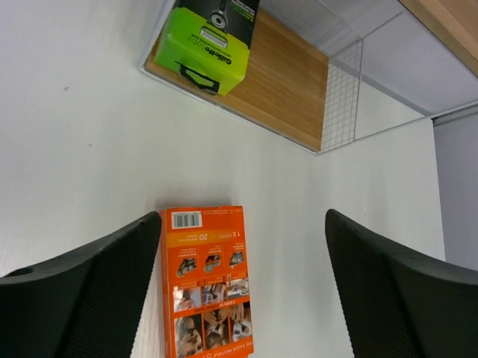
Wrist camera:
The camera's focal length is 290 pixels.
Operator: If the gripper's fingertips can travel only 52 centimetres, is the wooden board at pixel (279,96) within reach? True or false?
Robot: True.
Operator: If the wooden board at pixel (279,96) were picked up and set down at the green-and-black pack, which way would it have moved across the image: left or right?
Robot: Left.
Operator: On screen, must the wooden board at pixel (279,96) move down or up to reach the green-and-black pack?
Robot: Up.
